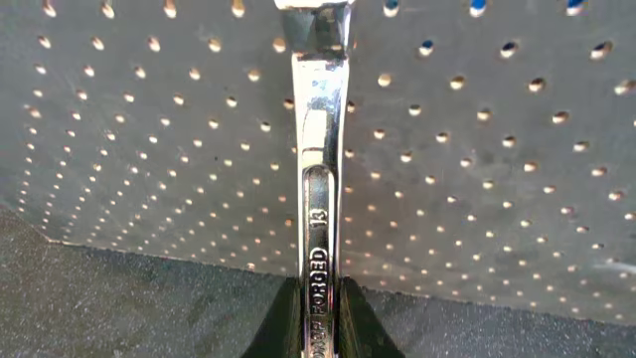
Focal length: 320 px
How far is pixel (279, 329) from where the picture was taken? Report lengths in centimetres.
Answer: 7.0 cm
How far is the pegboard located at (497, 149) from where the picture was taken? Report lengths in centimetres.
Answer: 13.3 cm
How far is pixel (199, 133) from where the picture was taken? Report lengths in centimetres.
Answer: 16.0 cm
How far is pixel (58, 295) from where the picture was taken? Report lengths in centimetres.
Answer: 27.3 cm
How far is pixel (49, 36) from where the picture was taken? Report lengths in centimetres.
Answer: 13.3 cm
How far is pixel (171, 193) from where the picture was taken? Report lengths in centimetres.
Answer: 20.5 cm
